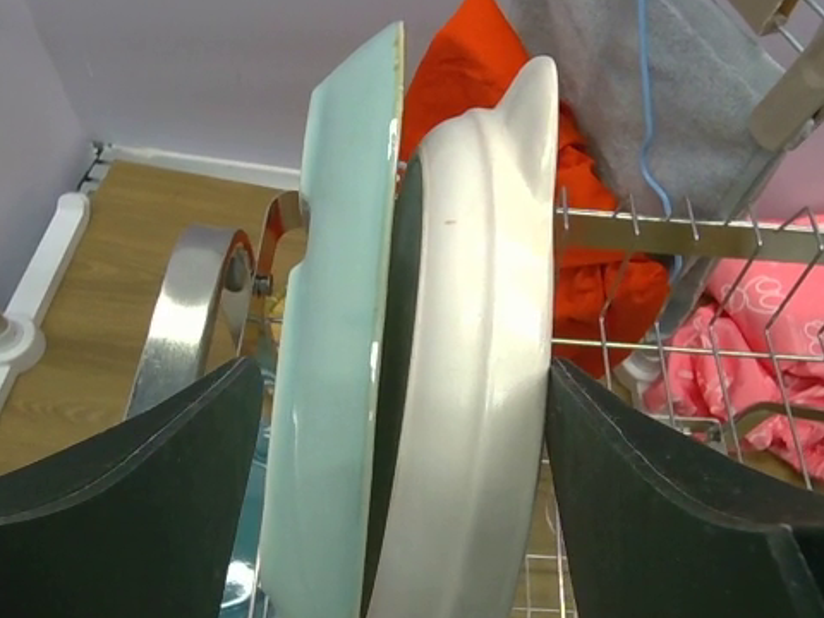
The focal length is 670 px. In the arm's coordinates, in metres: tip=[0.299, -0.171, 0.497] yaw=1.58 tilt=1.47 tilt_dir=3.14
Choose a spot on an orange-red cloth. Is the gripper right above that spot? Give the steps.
Orange-red cloth: pixel (478, 55)
Where the gripper would land: (398, 376)
Gap right in the image ≈ 0.056 m
Gap up in the image ≈ 0.306 m
Image right, in the arm's axes = (cos(yaw), sin(yaw)) = (cos(1.58), sin(1.58)) = (-0.009, 1.000)
Image up, in the arm's axes = (-sin(yaw), cos(yaw)) = (-1.000, -0.009)
Move = gap right · image right + gap up · image up = 0.056 · (-0.009, 1.000) + 0.306 · (-1.000, -0.009) = (-0.307, 0.053) m
Target = tip + move = (0.299, -0.171) + (-0.307, 0.053) = (-0.008, -0.118) m
Length of the move = √((-0.307)² + 0.053²) = 0.312 m
Lined up (within 0.02 m)? 0.312 ≥ 0.02, so no
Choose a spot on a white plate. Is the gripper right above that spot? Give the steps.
White plate: pixel (481, 175)
Where the gripper would land: (398, 376)
Gap right in the image ≈ 0.016 m
Gap up in the image ≈ 0.043 m
Image right, in the arm's axes = (cos(yaw), sin(yaw)) = (cos(1.58), sin(1.58)) = (-0.009, 1.000)
Image up, in the arm's axes = (-sin(yaw), cos(yaw)) = (-1.000, -0.009)
Move = gap right · image right + gap up · image up = 0.016 · (-0.009, 1.000) + 0.043 · (-1.000, -0.009) = (-0.043, 0.016) m
Target = tip + move = (0.299, -0.171) + (-0.043, 0.016) = (0.256, -0.155) m
Length of the move = √((-0.043)² + 0.016²) = 0.046 m
Lined up (within 0.02 m)? 0.046 ≥ 0.02, so no
